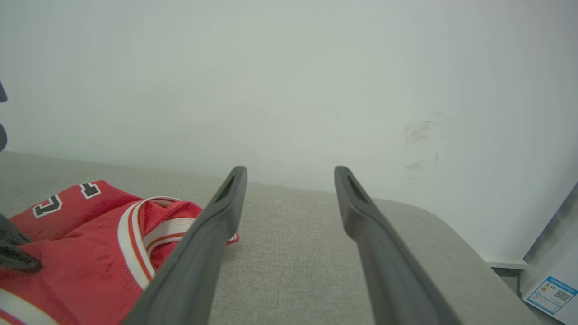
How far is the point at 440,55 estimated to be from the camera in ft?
1.616

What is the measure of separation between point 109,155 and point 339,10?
693mm

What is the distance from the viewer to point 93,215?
0.659ft

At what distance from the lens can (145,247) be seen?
0.183 m

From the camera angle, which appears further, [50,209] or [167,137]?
[167,137]

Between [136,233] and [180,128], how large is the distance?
43.4cm

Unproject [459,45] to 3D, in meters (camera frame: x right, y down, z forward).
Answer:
(0.394, -0.263, 0.484)

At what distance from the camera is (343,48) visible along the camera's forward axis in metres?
0.491

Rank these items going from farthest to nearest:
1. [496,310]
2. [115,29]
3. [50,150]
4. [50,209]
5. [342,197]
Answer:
[50,150] → [115,29] → [496,310] → [50,209] → [342,197]

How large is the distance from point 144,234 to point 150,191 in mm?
184

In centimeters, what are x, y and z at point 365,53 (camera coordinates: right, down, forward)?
(17.9, -24.2, 49.5)

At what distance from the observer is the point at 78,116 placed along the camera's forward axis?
56.1cm

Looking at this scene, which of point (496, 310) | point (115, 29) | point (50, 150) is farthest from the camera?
point (50, 150)

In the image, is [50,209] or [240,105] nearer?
[50,209]

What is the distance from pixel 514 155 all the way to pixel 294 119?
0.621 metres

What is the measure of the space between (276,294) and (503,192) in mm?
765

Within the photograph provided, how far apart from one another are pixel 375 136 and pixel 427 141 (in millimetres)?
139

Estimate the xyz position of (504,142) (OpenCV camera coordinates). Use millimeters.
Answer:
(586, -47, 567)

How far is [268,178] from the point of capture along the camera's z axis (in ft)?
2.014

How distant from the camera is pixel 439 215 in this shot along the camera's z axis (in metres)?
0.651

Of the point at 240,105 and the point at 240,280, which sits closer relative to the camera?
the point at 240,280

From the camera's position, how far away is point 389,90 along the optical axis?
0.524 meters

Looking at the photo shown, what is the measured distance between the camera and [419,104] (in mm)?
535
